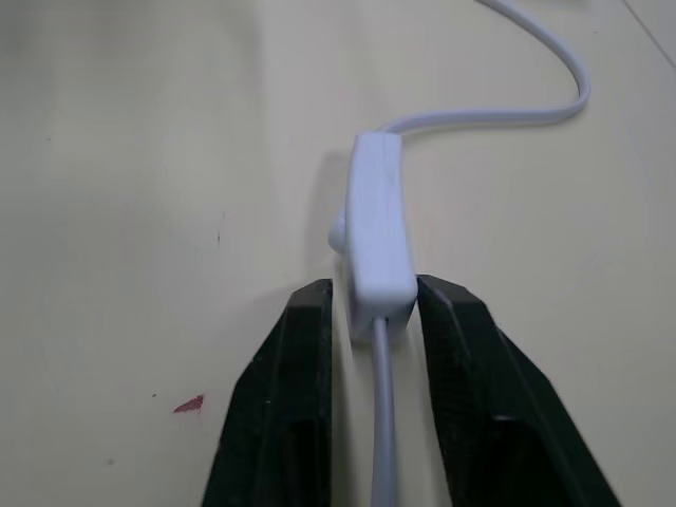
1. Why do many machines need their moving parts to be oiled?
Oil reduces friction and wear between parts that rub together.
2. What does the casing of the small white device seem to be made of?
plastic
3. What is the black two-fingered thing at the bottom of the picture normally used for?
gripping and holding objects
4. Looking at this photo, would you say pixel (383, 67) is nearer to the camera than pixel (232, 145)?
nope
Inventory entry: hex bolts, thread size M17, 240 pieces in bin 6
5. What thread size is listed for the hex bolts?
M17
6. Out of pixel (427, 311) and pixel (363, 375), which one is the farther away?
pixel (363, 375)
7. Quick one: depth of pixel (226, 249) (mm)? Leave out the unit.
122
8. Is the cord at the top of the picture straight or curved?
It is curved, bending around in a loose hook shape.
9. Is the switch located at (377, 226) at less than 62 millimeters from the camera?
nope
